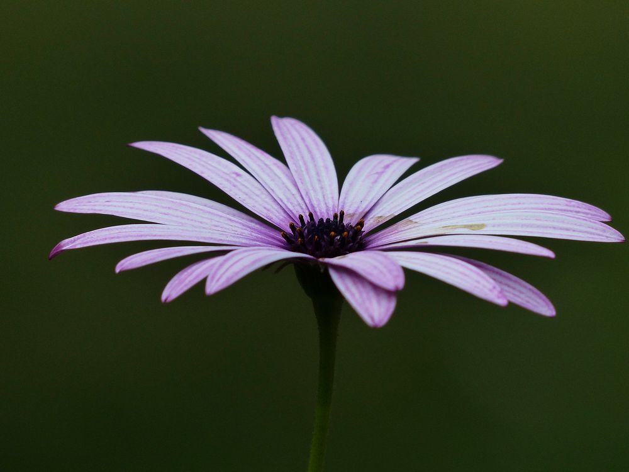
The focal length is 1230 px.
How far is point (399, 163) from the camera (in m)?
0.153
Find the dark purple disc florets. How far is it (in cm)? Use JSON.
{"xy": [324, 236], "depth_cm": 14.2}
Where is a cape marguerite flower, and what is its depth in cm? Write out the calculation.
Location: (336, 223)
Endpoints: (59, 205), (623, 240)
Size in the image = sqrt((623 - 59)**2 + (240 - 205)**2) = 565 px
Physical size ~ 6.3 cm
Depth = focal length * physical size / size in the image = 1230 * 6.3 / 565 = 13.7 cm
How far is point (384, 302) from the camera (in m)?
0.111
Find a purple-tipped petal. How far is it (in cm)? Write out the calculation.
Location: (502, 226)
Endpoints: (367, 240), (616, 230)
Size in the image = sqrt((616 - 367)**2 + (240 - 230)**2) = 249 px
Physical size ~ 2.7 cm
Depth = focal length * physical size / size in the image = 1230 * 2.7 / 249 = 13.3 cm
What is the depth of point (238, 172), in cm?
14.9
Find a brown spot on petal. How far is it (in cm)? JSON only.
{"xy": [465, 226], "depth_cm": 13.3}
